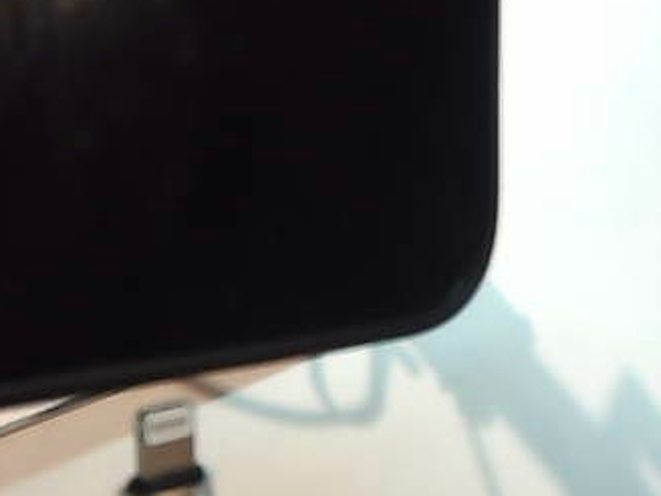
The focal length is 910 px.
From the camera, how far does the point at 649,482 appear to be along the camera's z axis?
1.136 ft

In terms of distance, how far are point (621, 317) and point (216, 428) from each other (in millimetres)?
205

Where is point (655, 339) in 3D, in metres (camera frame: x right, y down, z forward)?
(0.134, 0.038, 0.386)

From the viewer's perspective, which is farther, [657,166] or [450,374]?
[657,166]

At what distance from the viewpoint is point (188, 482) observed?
0.092 m

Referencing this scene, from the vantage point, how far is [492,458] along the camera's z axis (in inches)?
11.72

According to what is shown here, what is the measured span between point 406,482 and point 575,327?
11.6 cm

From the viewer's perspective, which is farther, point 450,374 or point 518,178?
point 518,178

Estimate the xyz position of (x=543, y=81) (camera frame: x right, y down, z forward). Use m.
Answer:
(0.091, -0.071, 0.412)

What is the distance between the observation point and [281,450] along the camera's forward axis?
24.7cm

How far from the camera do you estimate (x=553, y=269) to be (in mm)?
361

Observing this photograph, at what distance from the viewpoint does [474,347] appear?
0.314 metres

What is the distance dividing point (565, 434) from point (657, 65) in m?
0.240

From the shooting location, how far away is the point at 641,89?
18.35 inches

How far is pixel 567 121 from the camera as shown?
0.411 m

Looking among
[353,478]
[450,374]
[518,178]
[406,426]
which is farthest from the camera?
[518,178]

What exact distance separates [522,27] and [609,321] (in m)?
0.137

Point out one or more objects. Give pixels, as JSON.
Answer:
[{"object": "phone", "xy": [89, 124]}]
